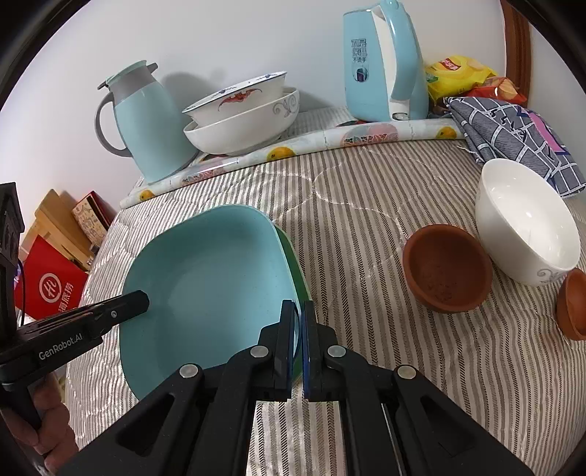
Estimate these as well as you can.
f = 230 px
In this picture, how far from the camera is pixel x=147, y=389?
Somewhere near 113mm.
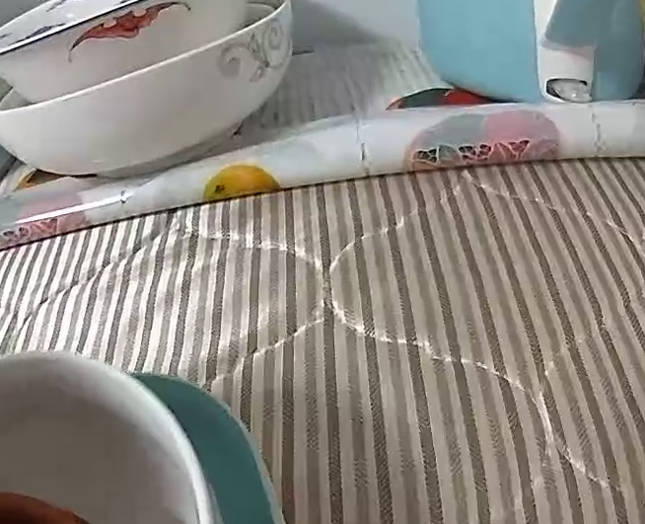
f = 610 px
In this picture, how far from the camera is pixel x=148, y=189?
Somewhere near 307mm.
